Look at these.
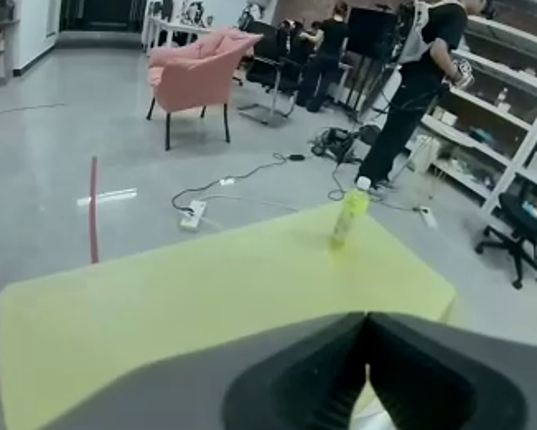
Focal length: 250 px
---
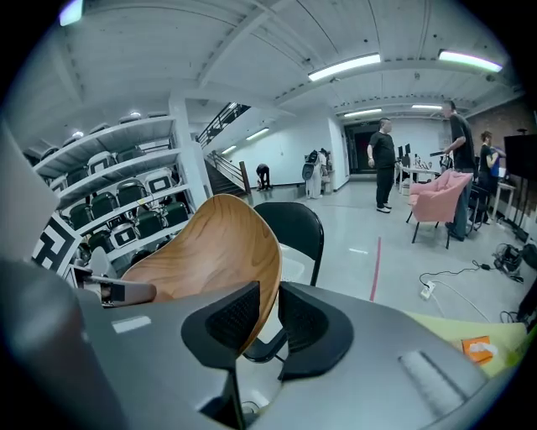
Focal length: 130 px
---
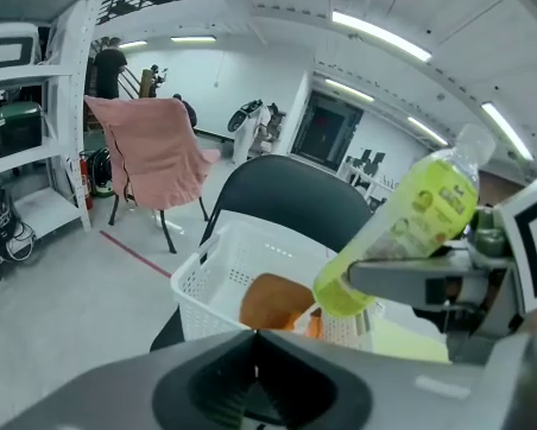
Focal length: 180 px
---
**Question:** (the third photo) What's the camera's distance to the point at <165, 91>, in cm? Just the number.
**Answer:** 389

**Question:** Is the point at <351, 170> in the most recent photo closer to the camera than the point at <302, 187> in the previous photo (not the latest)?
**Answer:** no

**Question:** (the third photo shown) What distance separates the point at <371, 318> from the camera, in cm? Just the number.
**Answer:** 28

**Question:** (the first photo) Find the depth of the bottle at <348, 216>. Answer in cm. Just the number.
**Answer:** 59

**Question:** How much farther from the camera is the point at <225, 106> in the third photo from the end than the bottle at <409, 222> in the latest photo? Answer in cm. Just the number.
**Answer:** 182

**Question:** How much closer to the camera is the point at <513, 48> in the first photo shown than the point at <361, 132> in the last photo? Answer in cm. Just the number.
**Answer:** 368

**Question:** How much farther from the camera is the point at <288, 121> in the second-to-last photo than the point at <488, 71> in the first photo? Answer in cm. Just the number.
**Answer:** 199

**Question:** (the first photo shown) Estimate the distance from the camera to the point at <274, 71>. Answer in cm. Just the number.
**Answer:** 238

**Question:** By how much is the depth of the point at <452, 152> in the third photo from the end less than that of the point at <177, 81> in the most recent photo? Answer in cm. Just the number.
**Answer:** 135

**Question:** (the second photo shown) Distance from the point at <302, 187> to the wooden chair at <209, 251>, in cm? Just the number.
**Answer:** 417

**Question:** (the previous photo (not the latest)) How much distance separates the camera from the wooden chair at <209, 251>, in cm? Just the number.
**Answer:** 19

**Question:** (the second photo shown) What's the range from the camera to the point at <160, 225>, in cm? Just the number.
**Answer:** 119

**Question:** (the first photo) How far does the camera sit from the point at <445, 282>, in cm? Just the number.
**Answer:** 60

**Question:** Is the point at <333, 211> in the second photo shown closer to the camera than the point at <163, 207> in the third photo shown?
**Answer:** no

